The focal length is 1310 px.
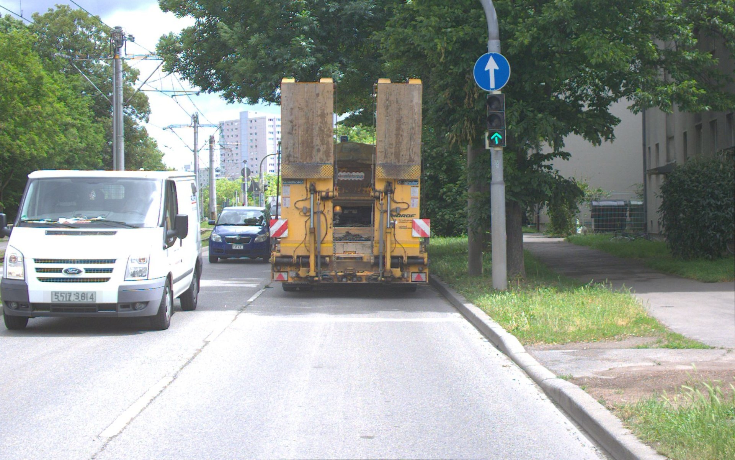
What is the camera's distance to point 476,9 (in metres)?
21.7

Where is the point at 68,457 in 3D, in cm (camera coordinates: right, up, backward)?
(-180, -140, -796)

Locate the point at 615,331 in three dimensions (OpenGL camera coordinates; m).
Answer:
(2.81, -1.19, -14.75)

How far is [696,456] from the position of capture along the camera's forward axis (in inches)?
280

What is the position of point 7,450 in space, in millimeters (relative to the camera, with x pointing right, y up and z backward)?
(-2235, -1396, -8198)

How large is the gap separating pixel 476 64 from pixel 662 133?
2759cm

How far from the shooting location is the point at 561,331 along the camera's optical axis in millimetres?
14584

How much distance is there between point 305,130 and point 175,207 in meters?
4.12

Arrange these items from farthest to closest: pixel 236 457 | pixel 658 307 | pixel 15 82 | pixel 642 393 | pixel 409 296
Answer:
pixel 15 82
pixel 409 296
pixel 658 307
pixel 642 393
pixel 236 457

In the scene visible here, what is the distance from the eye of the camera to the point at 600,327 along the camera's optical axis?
591 inches

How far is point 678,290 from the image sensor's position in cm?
2127

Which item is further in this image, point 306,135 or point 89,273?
point 306,135

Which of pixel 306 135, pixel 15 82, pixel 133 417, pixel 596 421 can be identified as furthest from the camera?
pixel 15 82

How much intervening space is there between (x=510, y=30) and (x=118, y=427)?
42.5 ft

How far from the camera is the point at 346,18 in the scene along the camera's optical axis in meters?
28.5

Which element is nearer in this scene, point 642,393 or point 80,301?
point 642,393

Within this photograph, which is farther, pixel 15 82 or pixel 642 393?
pixel 15 82

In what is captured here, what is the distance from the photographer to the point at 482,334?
51.3 feet

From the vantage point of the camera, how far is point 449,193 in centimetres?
5011

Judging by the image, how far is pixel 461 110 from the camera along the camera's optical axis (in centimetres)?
2168

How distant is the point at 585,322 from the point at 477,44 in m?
7.55

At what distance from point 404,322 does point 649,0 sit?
20.8 feet

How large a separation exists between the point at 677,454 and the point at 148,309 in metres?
9.19
